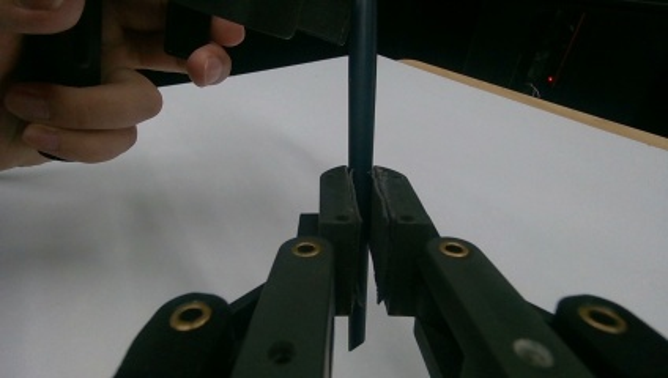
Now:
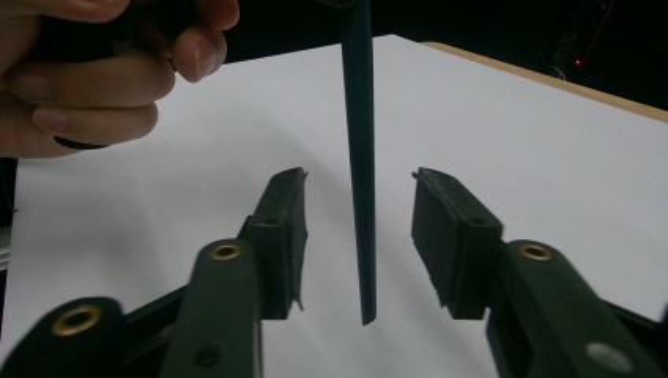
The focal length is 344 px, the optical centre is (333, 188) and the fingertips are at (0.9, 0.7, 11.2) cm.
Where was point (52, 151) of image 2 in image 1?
[25, 165]
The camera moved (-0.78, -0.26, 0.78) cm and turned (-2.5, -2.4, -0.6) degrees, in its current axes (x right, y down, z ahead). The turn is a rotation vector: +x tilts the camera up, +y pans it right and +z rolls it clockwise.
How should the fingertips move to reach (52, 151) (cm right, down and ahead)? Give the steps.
Same point in image 1: (25, 165)
Lens distortion: small
Corrected for the turn = (25, 165) rotated by (2.5, 2.4, 0.6) degrees = (49, 148)
Parallax in x = 49 − 52 = -3 px, too small to triangulate
Depth by eye ≈ 15.8 cm
Right of the camera ≈ -13.1 cm
Down from the camera ≈ -1.7 cm
Offset = (right, down, depth) − fingertips = (-13.1, -1.7, 15.8) − (0.9, 0.7, 11.2) = (-14.0, -2.4, 4.6) cm
Between the fingers? no
